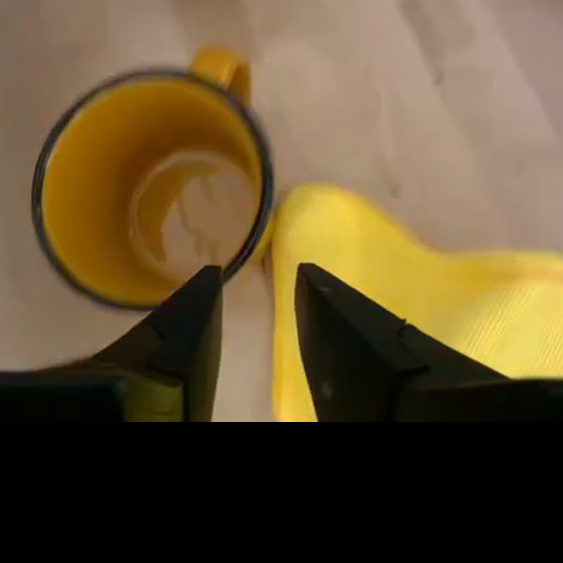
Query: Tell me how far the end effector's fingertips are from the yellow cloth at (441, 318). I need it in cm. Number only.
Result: 15.4
